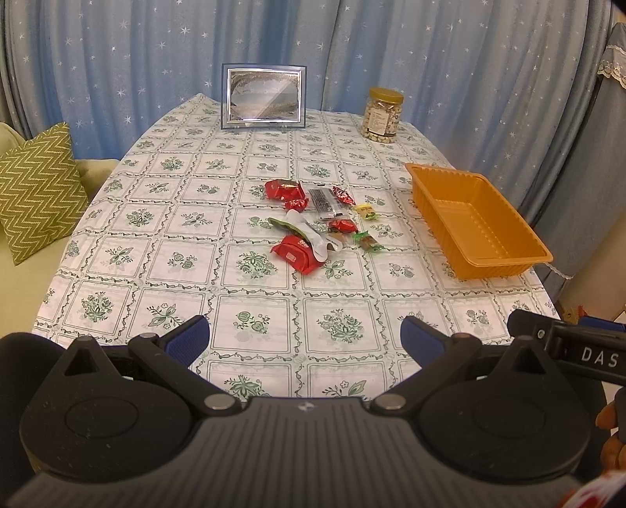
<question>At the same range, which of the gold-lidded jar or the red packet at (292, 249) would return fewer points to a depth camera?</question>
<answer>the red packet</answer>
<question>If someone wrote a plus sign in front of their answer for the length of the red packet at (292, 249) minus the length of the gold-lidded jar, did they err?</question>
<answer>yes</answer>
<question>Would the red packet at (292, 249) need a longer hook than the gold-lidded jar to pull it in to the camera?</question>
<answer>no</answer>
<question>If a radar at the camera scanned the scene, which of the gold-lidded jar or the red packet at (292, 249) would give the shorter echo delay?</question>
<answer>the red packet</answer>
